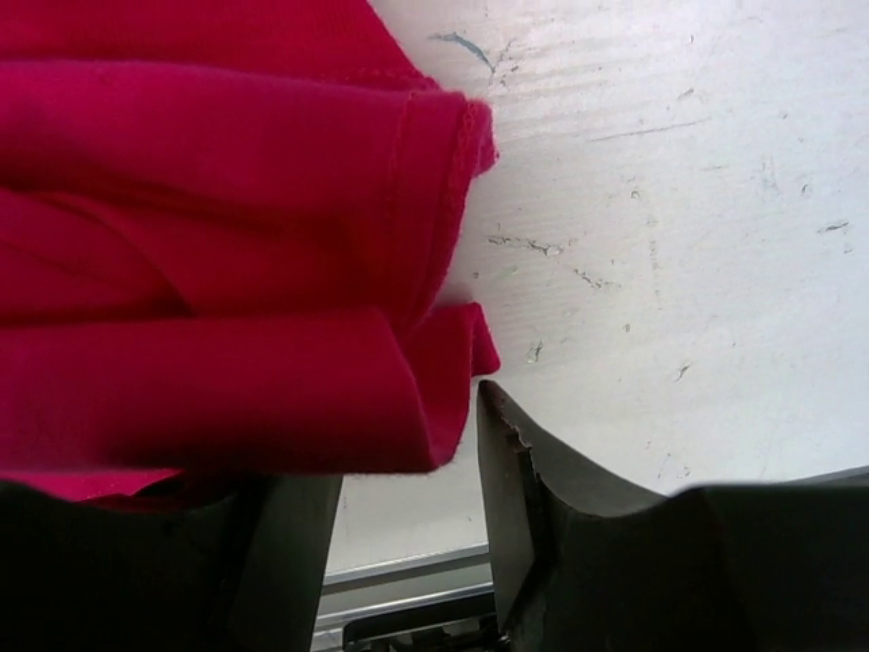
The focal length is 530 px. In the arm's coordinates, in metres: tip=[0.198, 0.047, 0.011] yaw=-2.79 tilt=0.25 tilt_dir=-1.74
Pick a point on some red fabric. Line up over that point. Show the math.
Red fabric: at (236, 175)
Going straight down, the gripper lands at: (411, 383)
Error right in the picture ≈ -0.028 m
Error up in the picture ≈ 0.075 m
Picture right, in the arm's axes = (cos(yaw), sin(yaw)) = (cos(-2.79), sin(-2.79)) = (-0.939, -0.344)
Picture up, in the arm's axes = (-sin(yaw), cos(yaw)) = (0.344, -0.939)
Move = error right × picture right + error up × picture up = -0.028 × (-0.939, -0.344) + 0.075 × (0.344, -0.939) = (0.052, -0.061) m
New position = tip + move = (0.198, 0.047) + (0.052, -0.061) = (0.250, -0.014) m
Length of the move = √(0.052² + (-0.061)²) = 0.080 m
Lined up already (within 0.02 m)? 0.080 ≥ 0.02, so no
